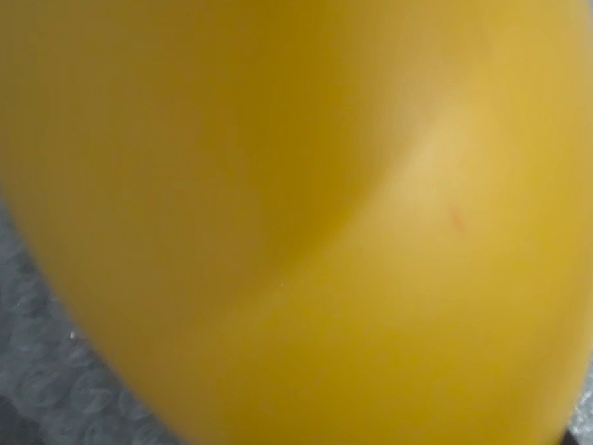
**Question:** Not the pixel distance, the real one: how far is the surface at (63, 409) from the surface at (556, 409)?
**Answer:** About 11.8 cm

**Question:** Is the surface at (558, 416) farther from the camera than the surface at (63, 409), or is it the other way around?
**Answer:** The surface at (63, 409)

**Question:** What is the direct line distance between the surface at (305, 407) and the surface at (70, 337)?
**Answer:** About 8.6 cm

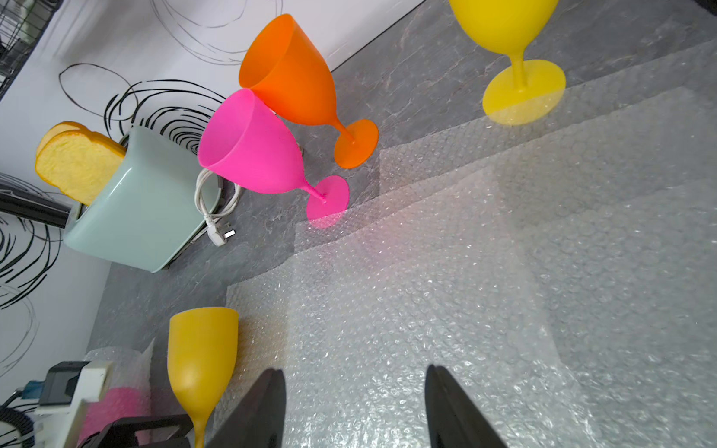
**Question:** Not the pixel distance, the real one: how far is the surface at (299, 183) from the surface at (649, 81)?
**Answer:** About 33.5 cm

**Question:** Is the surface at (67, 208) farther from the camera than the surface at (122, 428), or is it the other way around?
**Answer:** The surface at (67, 208)

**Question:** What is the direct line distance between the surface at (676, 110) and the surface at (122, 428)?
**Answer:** About 59.4 cm

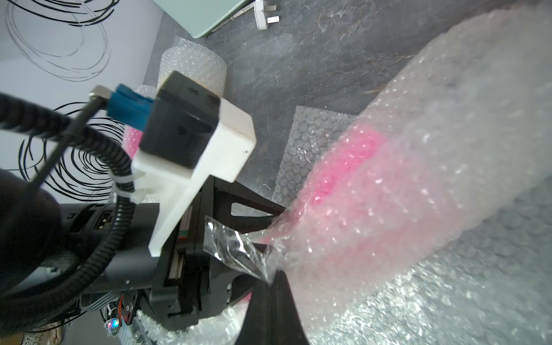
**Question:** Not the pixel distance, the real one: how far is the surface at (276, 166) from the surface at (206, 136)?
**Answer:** About 17.7 cm

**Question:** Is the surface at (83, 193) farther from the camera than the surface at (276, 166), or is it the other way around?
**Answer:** The surface at (83, 193)

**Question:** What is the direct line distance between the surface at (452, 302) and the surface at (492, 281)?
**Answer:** About 2.9 cm

